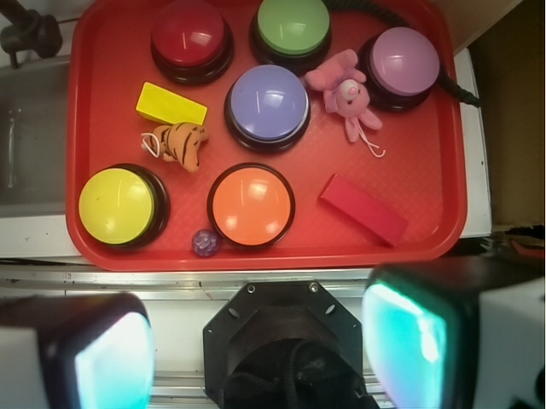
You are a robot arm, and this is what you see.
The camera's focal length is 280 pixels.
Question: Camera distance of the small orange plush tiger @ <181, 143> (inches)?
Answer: 9.7 in

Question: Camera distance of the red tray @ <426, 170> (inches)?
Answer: 11.6 in

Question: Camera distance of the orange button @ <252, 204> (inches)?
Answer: 10.1 in

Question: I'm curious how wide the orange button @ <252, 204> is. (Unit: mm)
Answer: 79 mm

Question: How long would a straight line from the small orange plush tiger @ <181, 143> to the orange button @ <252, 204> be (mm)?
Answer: 84 mm

